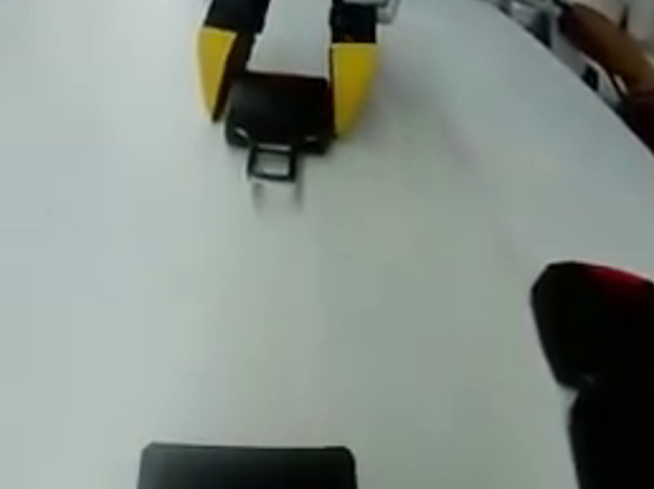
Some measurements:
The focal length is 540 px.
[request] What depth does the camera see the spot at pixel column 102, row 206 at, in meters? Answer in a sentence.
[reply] From the lens, the spot at pixel column 102, row 206 is about 0.216 meters away.
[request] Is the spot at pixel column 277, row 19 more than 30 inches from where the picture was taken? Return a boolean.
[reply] False
